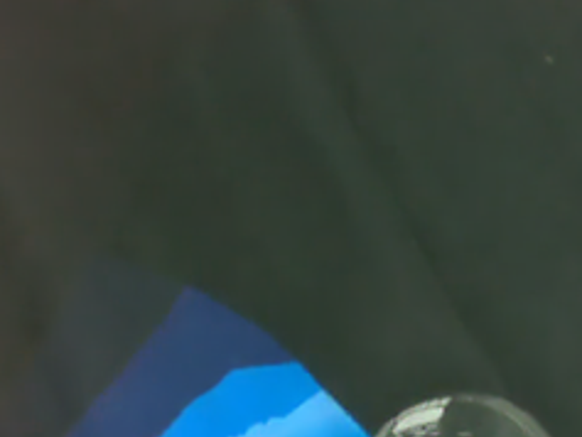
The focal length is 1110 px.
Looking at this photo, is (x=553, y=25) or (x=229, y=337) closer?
(x=553, y=25)

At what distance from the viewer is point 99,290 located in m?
0.42

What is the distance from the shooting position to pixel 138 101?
410 mm

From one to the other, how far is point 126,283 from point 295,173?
3.03 inches

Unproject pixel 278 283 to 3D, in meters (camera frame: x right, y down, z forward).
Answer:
(-0.005, 0.024, 0.406)

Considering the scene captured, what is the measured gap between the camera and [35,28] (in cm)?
41.5

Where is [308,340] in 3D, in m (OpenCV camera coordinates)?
(0.006, 0.044, 0.406)

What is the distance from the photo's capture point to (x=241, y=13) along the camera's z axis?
39.7 cm

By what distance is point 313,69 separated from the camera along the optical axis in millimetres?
394

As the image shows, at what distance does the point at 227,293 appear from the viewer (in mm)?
411

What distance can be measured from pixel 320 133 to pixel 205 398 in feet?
0.36

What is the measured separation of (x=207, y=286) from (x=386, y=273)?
67 mm

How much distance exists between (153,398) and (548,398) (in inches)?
5.83

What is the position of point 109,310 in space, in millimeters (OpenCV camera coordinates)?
(-67, 35, 422)

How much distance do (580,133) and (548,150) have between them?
0.01 metres

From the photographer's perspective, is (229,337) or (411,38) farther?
(229,337)

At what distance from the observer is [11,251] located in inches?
16.84

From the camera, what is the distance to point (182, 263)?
41.3cm

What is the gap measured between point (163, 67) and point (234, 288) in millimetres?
82

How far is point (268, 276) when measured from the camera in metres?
0.41

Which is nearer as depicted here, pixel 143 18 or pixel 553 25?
pixel 553 25
